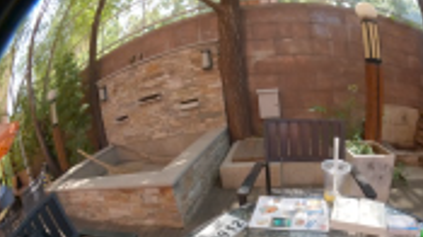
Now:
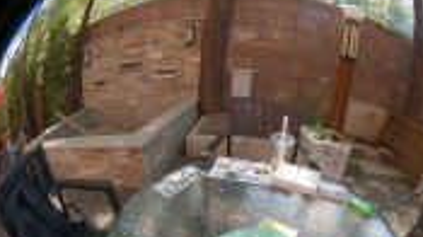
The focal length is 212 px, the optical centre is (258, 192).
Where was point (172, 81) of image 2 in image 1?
[197, 109]
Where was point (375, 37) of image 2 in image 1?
[390, 33]
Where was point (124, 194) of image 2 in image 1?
[158, 235]
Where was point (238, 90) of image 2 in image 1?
[266, 111]
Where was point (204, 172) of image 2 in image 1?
[244, 221]
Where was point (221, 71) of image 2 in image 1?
[245, 93]
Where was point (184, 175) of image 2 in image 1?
[220, 227]
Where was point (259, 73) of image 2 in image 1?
[285, 90]
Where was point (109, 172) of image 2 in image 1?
[141, 212]
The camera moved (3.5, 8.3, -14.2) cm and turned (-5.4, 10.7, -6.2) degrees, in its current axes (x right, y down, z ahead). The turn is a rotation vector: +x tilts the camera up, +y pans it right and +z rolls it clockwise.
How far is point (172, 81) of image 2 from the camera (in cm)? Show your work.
Same point in image 1: (197, 109)
Lens distortion: too large to triangulate
Estimated depth ≈ 285.2 cm
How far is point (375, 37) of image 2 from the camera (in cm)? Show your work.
Same point in image 1: (390, 33)
Lens distortion: too large to triangulate
Estimated depth ≈ 248.3 cm
